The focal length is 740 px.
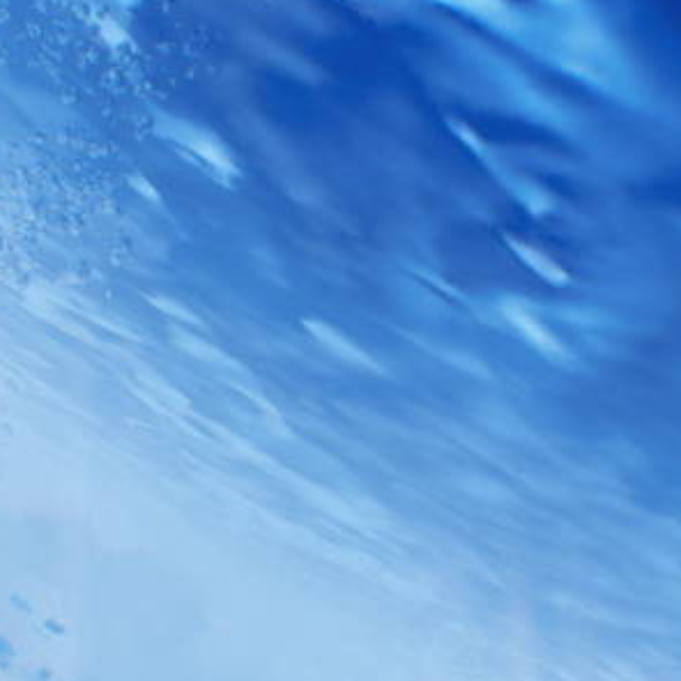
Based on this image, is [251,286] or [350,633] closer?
[251,286]

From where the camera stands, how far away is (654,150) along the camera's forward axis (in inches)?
328

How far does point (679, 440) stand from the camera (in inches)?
498

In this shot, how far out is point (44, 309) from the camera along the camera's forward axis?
80.2 feet

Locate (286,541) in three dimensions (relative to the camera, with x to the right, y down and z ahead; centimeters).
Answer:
(-288, 1051, 3750)

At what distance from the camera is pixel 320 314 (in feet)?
49.7

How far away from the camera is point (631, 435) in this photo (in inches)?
522

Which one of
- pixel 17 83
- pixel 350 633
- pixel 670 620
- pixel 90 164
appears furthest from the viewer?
pixel 350 633

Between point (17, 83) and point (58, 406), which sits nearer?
point (17, 83)

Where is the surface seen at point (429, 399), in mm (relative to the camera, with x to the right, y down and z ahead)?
(1869, 1310, 15963)

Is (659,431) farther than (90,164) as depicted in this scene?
No

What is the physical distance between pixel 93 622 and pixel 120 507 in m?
20.6

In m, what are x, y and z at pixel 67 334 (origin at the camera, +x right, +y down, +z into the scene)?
(-9.70, -0.15, 25.62)

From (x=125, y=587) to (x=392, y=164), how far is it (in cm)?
3805

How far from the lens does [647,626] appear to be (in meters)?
21.1

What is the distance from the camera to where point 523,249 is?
10.6 metres

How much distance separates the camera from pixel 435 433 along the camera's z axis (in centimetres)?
1726

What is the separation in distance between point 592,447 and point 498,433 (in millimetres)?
2073

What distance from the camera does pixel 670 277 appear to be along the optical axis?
9738 mm

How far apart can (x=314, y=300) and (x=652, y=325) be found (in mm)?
6488

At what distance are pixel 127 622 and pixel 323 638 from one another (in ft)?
105

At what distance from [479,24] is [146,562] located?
4034 centimetres

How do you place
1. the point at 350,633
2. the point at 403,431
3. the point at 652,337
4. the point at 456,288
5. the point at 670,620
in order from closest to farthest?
the point at 652,337
the point at 456,288
the point at 403,431
the point at 670,620
the point at 350,633
